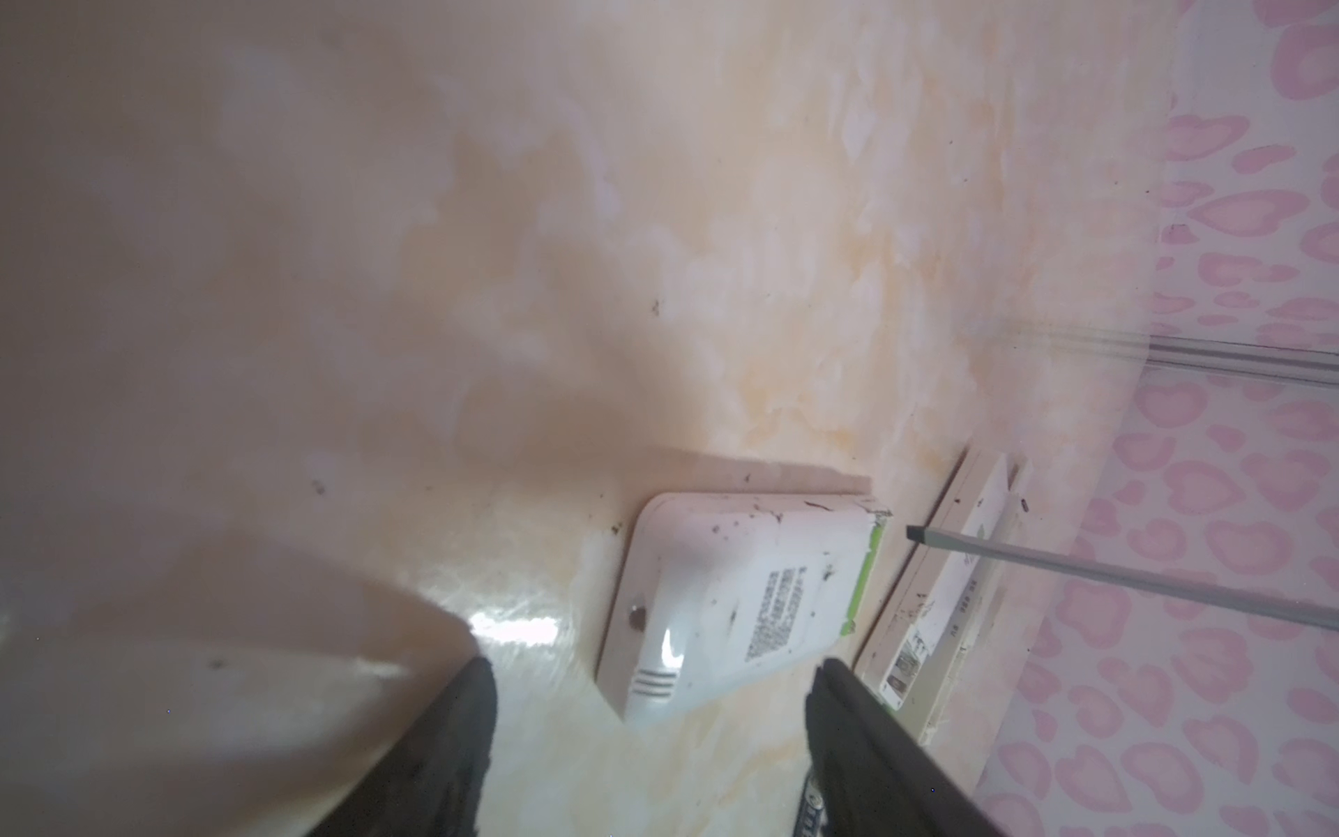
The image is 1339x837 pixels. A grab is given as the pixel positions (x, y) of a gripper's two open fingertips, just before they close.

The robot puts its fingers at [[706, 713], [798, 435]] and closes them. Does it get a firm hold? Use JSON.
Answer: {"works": true}

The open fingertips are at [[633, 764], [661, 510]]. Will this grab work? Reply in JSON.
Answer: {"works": false, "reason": "off_balance"}

